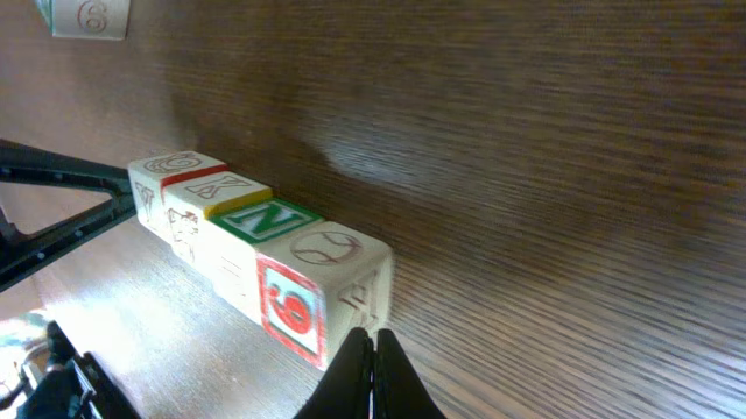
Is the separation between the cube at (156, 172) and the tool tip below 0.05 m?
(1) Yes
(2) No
2
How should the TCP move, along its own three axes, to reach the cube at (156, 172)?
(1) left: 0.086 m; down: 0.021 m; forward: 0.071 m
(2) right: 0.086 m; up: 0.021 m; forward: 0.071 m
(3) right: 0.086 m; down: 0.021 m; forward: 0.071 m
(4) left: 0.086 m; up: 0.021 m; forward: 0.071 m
4
